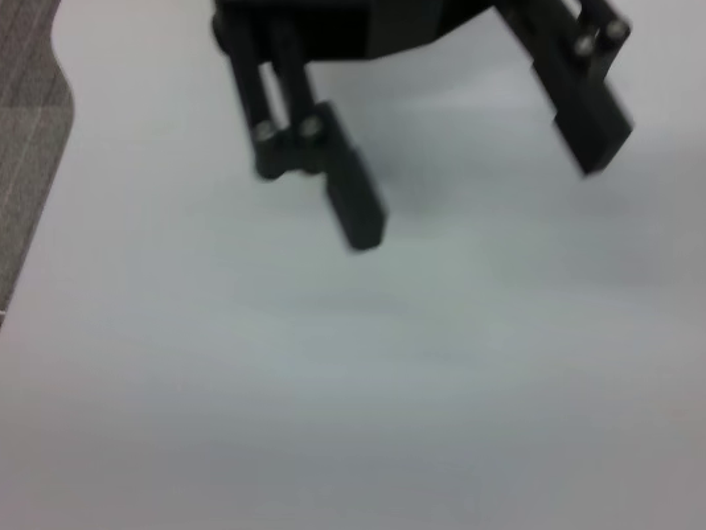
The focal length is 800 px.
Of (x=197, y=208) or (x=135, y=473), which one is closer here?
(x=135, y=473)

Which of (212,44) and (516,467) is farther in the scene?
(212,44)

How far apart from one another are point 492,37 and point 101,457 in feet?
0.67

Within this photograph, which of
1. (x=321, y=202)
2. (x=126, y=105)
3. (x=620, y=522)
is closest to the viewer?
(x=620, y=522)

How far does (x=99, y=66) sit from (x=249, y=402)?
162 mm

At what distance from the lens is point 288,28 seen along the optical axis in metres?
0.18

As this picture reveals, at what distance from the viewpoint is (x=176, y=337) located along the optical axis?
9.90 inches

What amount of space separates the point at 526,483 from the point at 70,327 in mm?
148

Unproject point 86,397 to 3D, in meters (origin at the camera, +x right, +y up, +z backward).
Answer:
(-0.079, -0.039, -0.244)

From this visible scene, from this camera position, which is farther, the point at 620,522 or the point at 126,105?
the point at 126,105

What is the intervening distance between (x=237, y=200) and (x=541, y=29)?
0.12 metres

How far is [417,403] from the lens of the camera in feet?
0.76

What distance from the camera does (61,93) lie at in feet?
4.45

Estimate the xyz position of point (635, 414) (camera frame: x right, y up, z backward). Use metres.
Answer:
(0.079, -0.042, -0.221)

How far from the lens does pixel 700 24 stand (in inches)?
11.84

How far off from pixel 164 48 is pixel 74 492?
0.585ft

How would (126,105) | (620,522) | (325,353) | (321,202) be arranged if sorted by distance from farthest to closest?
(126,105)
(321,202)
(325,353)
(620,522)

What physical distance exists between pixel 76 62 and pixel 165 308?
0.13 m

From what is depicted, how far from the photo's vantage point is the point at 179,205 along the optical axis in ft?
0.92

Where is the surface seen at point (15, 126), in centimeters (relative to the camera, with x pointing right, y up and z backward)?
(-54.4, 22.4, -133.2)

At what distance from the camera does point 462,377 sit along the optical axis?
233 millimetres

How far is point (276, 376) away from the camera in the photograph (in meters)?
0.24

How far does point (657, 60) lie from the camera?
0.962 feet
